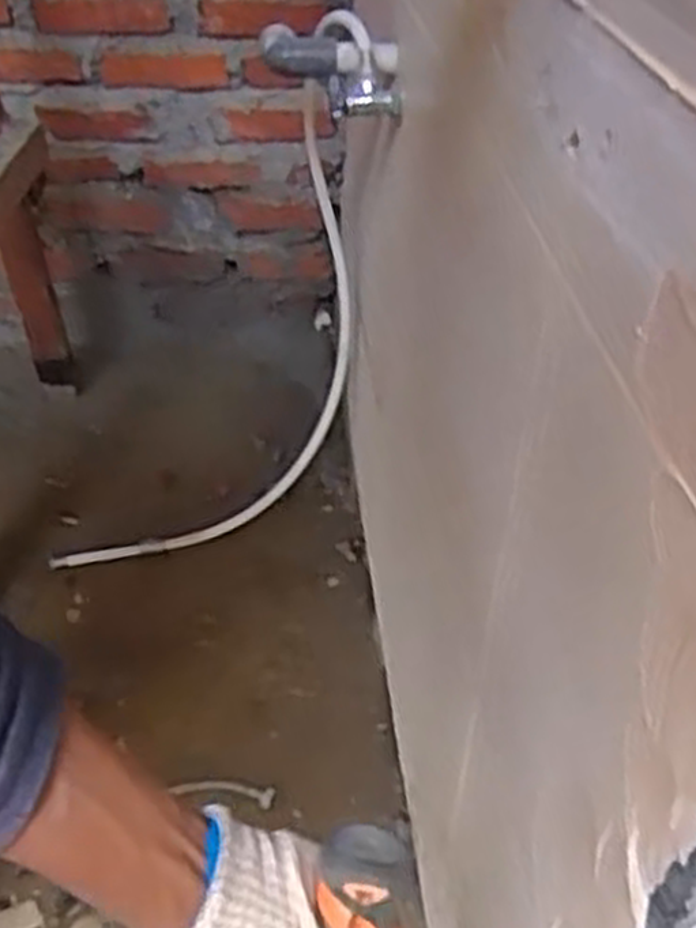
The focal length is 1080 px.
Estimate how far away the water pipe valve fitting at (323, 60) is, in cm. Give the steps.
Edges: (260, 53), (397, 53)
Real size ≈ 13.5 cm
Apparent size = 397 - 260 = 137 px
Distance from the camera = focal length * real size / apparent size = 1080 * 13.5 / 137 = 106.4 cm
